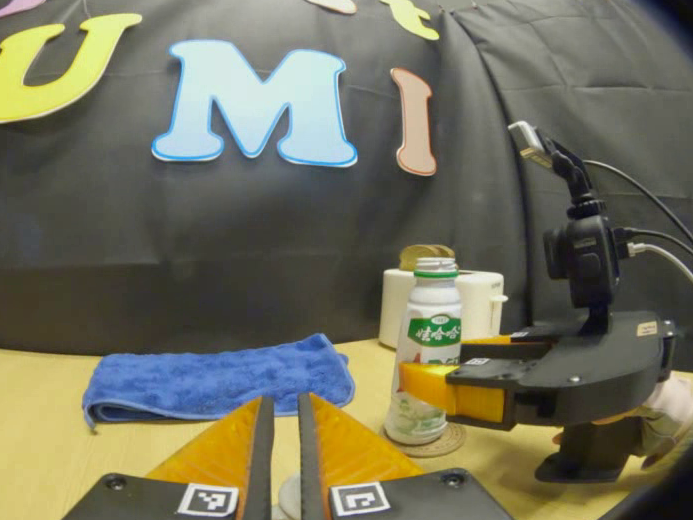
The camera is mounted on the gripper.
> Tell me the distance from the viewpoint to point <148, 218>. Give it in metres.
About 0.474 m
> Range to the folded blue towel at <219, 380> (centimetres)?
About 37.7 cm
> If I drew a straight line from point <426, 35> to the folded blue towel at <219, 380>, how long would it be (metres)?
About 1.189 m
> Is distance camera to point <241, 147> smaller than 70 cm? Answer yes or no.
Yes
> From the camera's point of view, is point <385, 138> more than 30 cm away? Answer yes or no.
Yes
